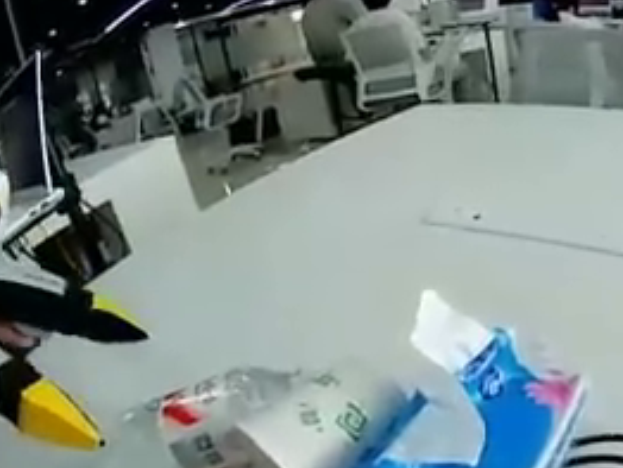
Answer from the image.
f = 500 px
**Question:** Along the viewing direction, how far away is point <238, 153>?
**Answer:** 4.80 m

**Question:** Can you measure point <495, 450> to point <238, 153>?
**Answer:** 4.74 m

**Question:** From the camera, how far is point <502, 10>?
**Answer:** 3.33 m

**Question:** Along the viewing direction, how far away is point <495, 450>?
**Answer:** 0.21 m

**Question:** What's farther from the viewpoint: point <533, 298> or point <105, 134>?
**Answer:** point <105, 134>

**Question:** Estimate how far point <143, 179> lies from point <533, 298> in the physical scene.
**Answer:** 2.08 m

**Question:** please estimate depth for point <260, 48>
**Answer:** 5.56 m

